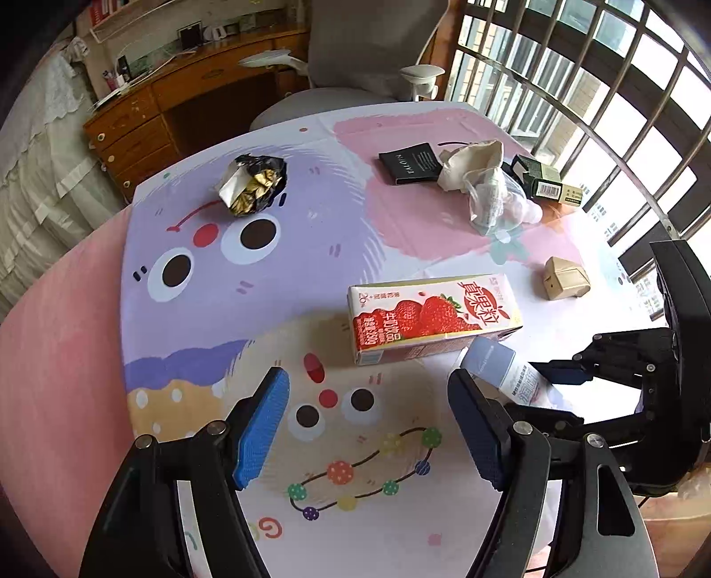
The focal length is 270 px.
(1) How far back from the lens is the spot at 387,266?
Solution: Approx. 264 mm
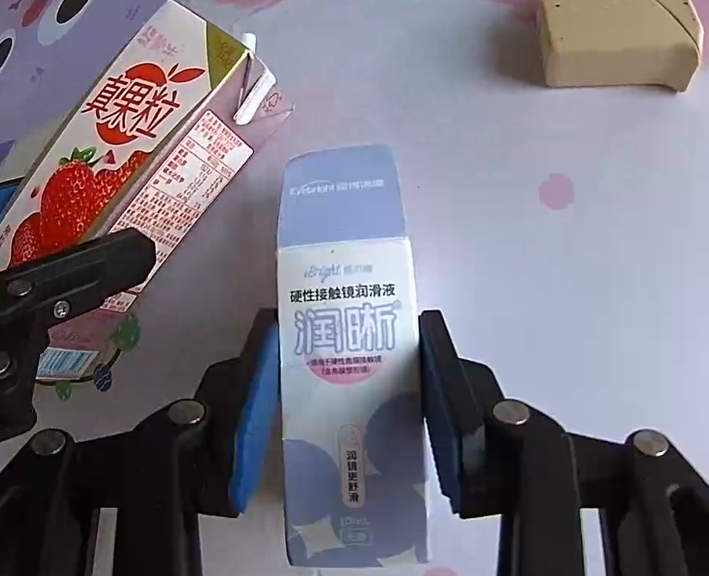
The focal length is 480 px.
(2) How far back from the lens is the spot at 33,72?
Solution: Approx. 252 mm
